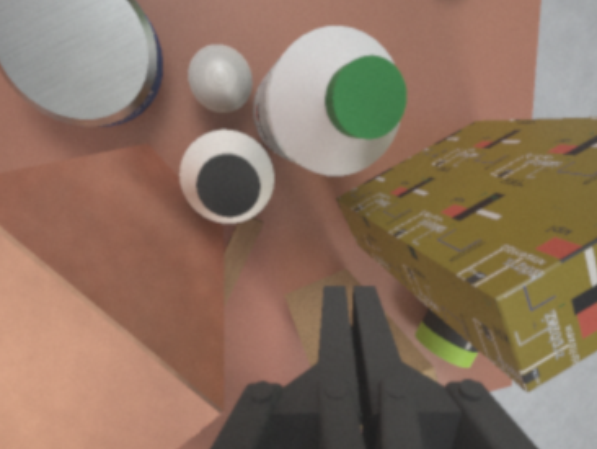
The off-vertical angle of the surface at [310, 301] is 0 deg.
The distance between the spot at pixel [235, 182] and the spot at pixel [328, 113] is 6cm.
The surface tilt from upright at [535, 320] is 90 deg.
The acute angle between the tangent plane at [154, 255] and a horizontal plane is 90 deg.
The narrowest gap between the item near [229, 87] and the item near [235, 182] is 1cm.
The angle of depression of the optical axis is 73 deg.
